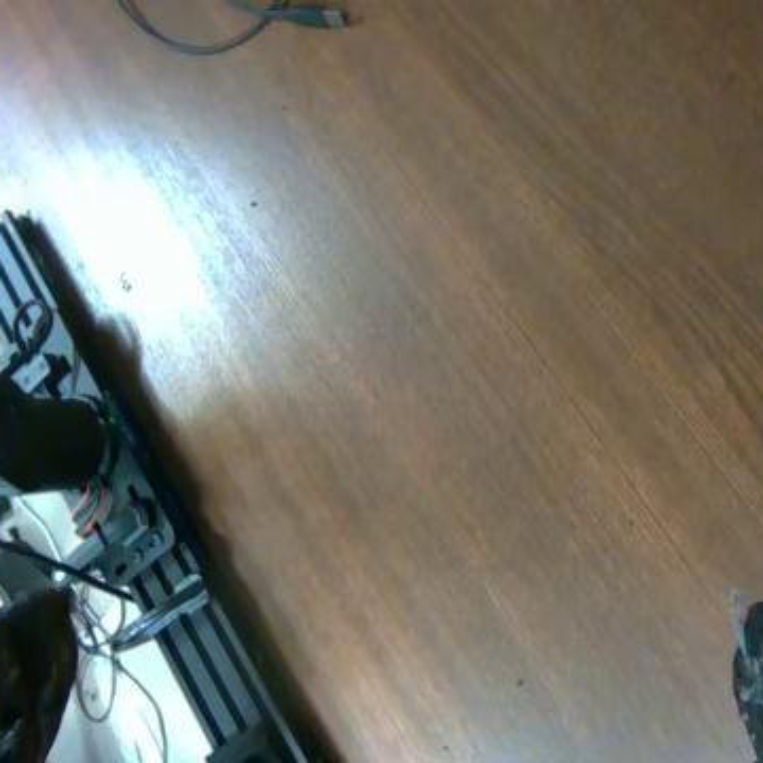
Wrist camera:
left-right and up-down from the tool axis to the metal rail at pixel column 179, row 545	Left: 16 centimeters and down: 22 centimeters
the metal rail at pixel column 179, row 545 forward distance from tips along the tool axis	30 centimeters
